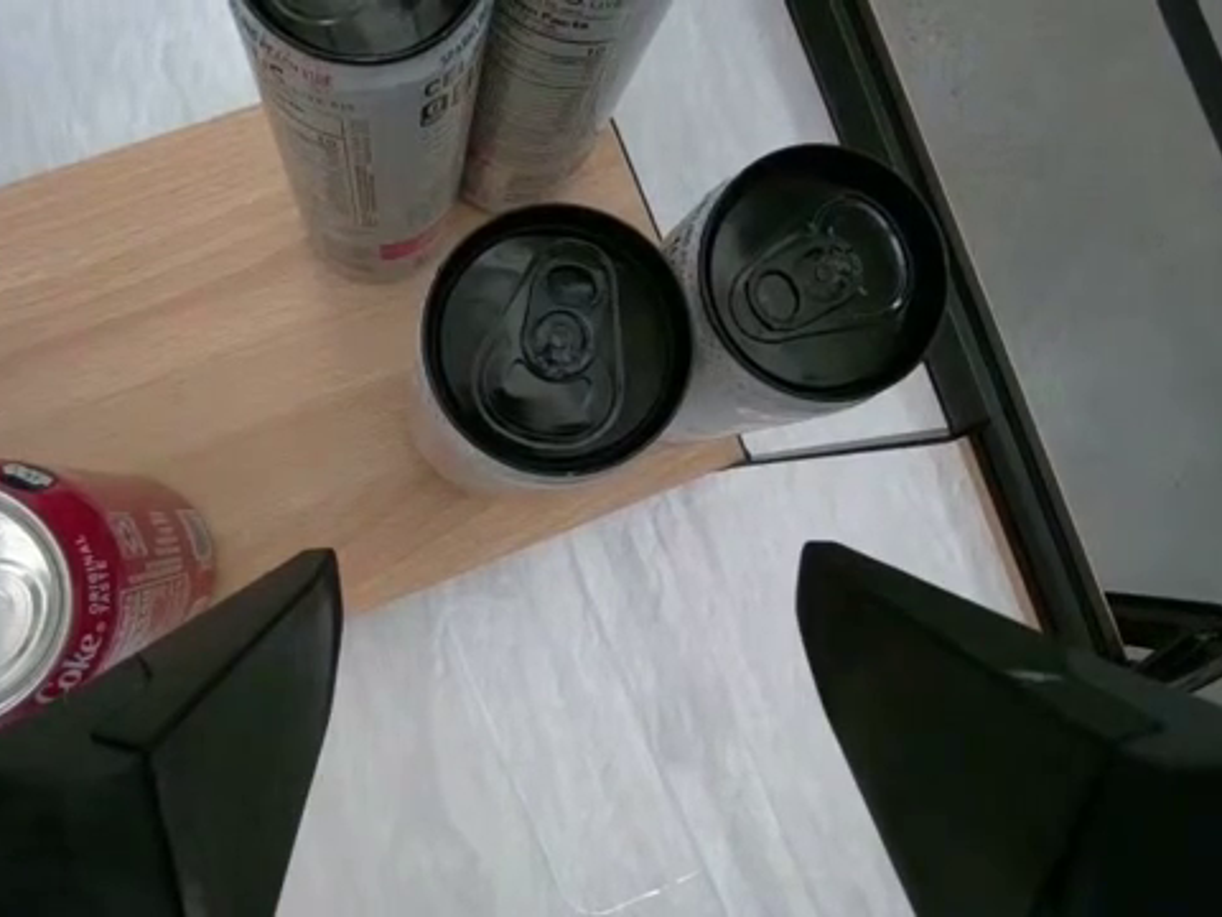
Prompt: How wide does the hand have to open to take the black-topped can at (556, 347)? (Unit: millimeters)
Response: 53 mm

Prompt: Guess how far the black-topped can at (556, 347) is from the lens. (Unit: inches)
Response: 6 in

